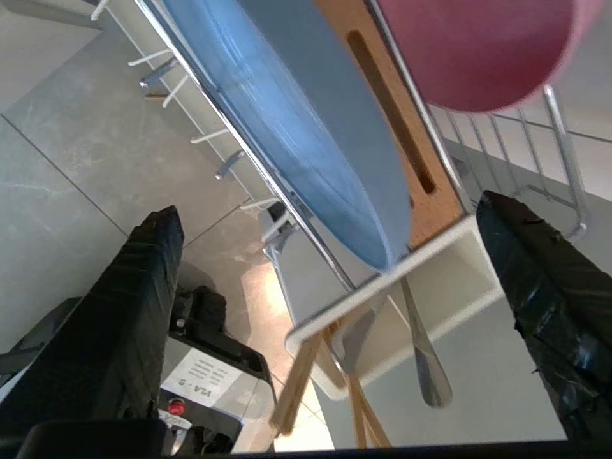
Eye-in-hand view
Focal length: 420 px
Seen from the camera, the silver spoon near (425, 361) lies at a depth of 0.29 m.
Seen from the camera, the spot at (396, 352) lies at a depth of 0.31 m.
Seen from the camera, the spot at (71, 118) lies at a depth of 0.74 m.
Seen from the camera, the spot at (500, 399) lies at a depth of 0.26 m.
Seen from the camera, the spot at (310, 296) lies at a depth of 0.30 m.
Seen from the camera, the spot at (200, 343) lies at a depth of 0.67 m.
